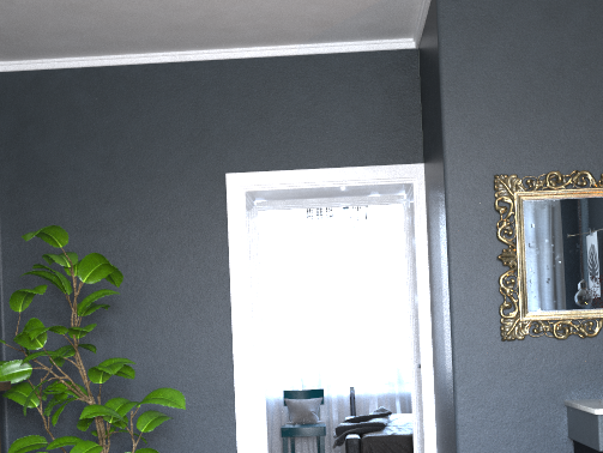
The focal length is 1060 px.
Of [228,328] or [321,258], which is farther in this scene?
[321,258]

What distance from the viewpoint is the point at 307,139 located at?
6.21 m

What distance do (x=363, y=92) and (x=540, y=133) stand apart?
1.46 metres

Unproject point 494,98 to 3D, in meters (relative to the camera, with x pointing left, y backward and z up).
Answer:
(-0.90, -5.04, 0.59)

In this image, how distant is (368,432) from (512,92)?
3762mm

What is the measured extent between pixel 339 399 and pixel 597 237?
232 inches

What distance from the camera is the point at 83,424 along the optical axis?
5.23 metres

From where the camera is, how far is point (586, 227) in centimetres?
495

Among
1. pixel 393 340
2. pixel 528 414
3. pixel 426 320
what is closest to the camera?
pixel 528 414

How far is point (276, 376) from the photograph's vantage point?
34.8 ft

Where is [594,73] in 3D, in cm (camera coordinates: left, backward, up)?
(-136, -504, 70)

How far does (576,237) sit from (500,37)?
100 centimetres

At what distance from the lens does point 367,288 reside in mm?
10656

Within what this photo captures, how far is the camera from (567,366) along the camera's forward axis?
4901 mm

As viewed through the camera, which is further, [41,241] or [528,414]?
[41,241]

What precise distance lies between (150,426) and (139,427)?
53 millimetres

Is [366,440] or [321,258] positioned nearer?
[366,440]

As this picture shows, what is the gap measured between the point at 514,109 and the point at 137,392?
2678mm

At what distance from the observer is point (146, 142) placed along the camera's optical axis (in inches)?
246

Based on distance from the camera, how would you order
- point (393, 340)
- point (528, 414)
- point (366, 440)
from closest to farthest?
point (528, 414)
point (366, 440)
point (393, 340)

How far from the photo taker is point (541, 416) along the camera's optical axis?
4.88 meters

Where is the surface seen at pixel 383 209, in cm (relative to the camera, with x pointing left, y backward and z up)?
(-81, -1069, 17)

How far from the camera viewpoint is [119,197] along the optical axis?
20.4ft
